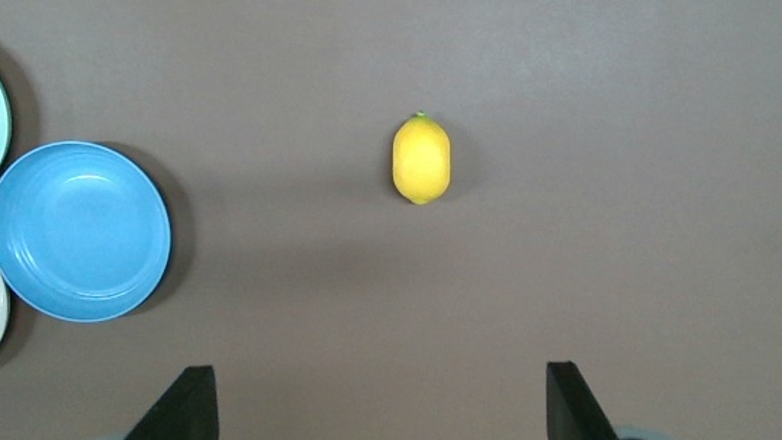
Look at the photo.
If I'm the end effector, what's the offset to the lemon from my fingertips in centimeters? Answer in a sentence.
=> That's 1.6cm right, 3.9cm up and 39.1cm forward.
